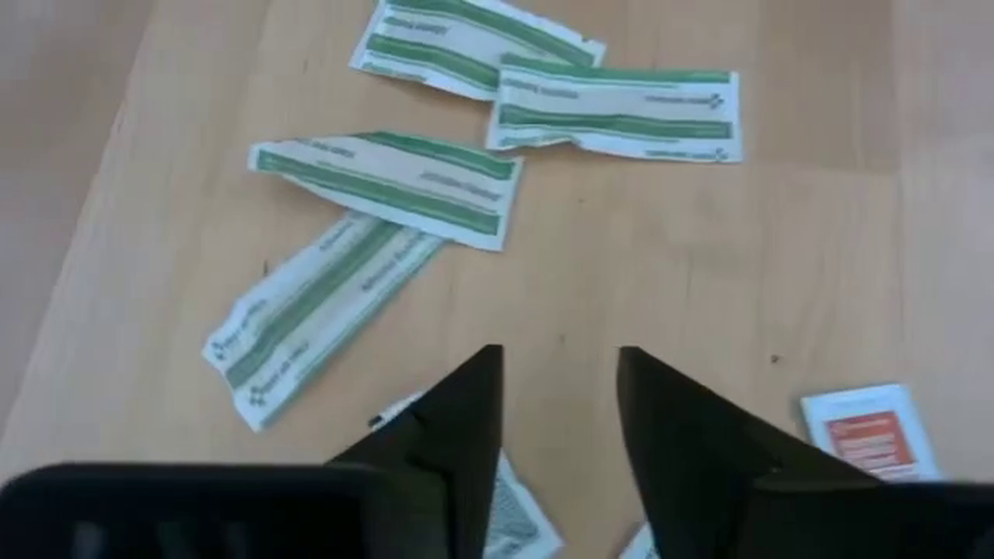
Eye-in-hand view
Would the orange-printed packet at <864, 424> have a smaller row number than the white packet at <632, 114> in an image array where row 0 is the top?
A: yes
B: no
B
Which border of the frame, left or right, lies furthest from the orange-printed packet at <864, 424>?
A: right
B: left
B
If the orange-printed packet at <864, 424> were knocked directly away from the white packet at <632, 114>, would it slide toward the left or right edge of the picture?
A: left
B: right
B
